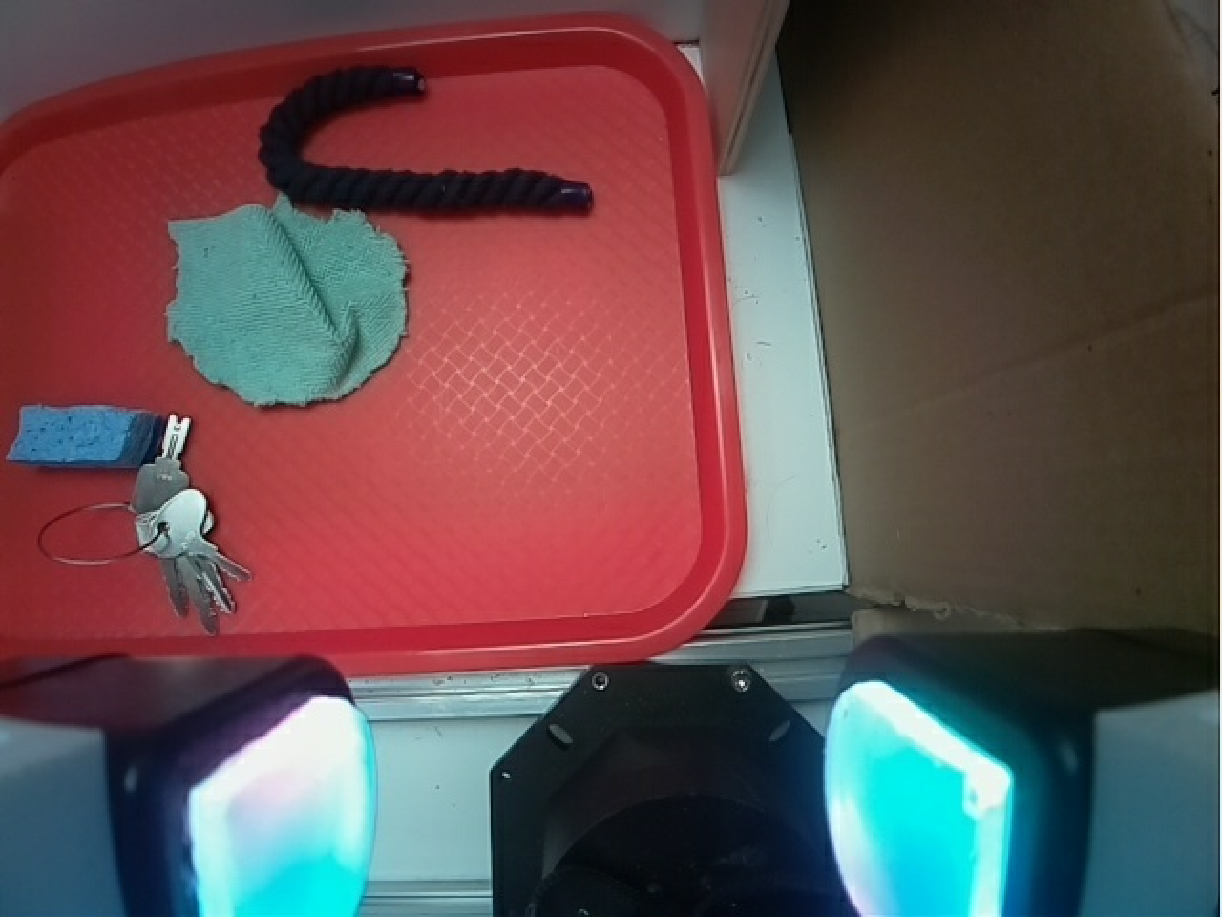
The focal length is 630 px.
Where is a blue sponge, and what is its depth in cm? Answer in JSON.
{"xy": [58, 438], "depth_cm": 26.6}
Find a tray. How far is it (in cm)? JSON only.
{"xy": [520, 501], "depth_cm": 28.0}
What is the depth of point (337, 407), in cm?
28.6
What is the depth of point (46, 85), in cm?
29.0
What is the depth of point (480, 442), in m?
0.283
